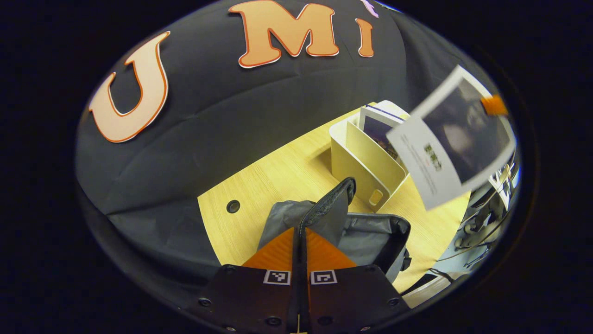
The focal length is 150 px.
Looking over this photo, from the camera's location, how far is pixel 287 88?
406 mm

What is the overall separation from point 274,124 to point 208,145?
0.242m

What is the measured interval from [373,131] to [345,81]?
1.097 ft

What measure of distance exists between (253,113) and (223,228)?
1.411ft

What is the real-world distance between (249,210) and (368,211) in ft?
1.252

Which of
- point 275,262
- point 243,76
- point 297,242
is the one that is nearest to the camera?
point 275,262

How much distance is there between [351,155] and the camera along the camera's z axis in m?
0.348

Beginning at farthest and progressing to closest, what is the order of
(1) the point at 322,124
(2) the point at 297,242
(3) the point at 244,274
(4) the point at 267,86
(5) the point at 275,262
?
(1) the point at 322,124 → (4) the point at 267,86 → (2) the point at 297,242 → (5) the point at 275,262 → (3) the point at 244,274

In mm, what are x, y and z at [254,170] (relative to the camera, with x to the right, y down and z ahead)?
(-163, 4, 558)

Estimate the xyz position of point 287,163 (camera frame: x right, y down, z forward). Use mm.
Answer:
(-31, -26, 559)

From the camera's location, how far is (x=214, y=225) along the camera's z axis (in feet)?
1.398

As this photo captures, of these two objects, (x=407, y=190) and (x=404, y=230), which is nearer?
(x=404, y=230)

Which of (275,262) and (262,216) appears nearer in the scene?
(275,262)

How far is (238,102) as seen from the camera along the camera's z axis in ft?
1.154

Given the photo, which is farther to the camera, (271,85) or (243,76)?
(271,85)

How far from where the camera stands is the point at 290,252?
0.096 m

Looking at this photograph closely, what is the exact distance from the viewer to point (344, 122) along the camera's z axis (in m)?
0.402

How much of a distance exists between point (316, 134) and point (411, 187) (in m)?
0.466

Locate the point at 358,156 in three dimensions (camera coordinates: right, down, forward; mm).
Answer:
(204, -50, 451)

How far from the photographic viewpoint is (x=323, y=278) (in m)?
0.060

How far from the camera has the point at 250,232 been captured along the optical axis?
1.317 ft

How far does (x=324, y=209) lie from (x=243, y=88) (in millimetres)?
382

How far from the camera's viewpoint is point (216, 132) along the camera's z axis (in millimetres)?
380
